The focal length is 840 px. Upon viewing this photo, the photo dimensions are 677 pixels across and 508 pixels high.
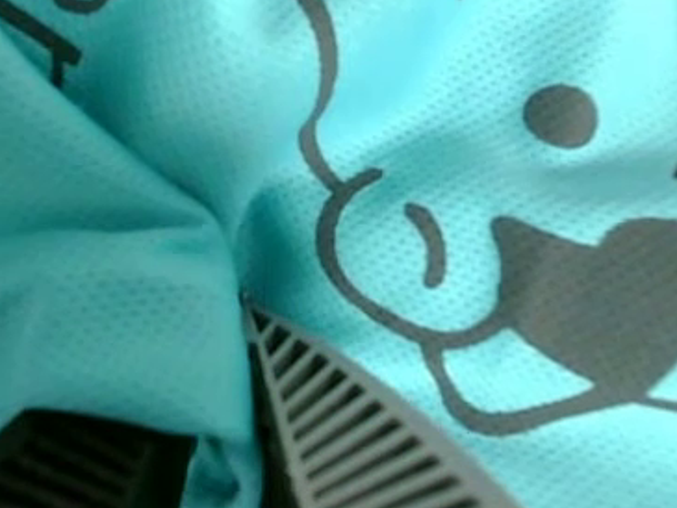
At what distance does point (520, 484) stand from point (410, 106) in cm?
5.9

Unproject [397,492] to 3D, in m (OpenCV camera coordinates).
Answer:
(0.006, 0.024, 0.087)

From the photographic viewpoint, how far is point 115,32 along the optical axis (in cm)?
11.0

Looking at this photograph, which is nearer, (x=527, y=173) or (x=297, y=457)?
(x=297, y=457)

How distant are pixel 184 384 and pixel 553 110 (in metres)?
0.069

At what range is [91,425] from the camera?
0.097 meters

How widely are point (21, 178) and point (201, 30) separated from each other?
0.031 meters

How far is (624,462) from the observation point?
13.3 centimetres

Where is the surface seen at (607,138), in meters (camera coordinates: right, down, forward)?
(0.041, -0.018, 0.131)

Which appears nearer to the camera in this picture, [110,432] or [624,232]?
[110,432]

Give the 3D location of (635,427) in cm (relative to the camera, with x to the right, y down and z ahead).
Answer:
(4.4, 2.6, 13.3)

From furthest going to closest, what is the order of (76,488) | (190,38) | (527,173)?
(527,173), (190,38), (76,488)

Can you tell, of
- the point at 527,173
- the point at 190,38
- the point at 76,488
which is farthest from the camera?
the point at 527,173

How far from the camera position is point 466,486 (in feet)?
0.286

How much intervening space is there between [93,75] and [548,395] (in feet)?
0.267

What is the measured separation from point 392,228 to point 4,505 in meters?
0.065

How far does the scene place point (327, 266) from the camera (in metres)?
0.124

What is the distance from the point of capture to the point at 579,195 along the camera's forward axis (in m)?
0.130

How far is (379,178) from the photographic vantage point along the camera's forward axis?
0.125 m

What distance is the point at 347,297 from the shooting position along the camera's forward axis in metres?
0.125

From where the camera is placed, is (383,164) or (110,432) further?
(383,164)

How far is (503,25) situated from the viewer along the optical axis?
0.126 m

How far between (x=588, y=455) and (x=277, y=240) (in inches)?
2.24
